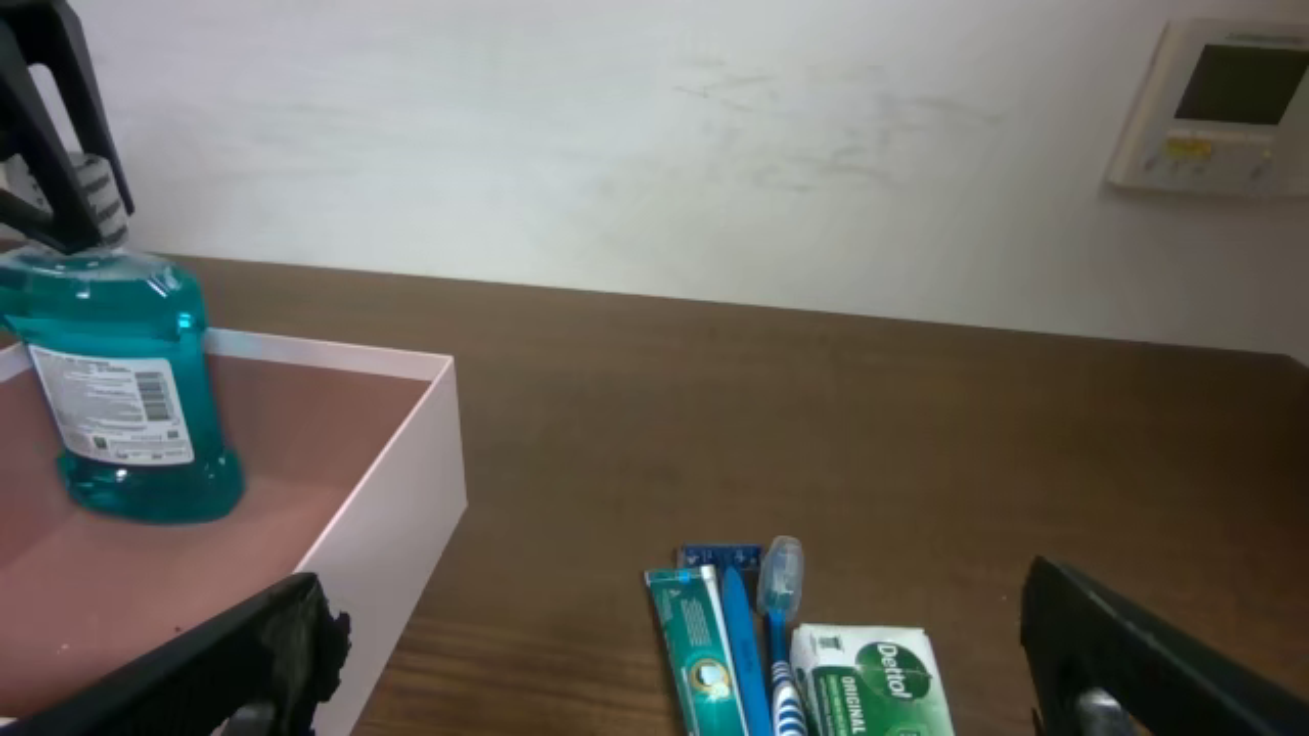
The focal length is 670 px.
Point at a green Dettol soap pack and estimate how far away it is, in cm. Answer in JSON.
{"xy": [866, 665], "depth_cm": 25.1}
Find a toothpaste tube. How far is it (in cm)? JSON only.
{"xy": [684, 589], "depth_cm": 30.6}
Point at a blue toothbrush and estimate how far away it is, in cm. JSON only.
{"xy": [784, 563], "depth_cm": 30.6}
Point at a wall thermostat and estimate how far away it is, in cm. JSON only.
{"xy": [1215, 133], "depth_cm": 53.4}
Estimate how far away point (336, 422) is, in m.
0.338
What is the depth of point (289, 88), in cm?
56.9
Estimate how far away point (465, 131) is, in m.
0.577
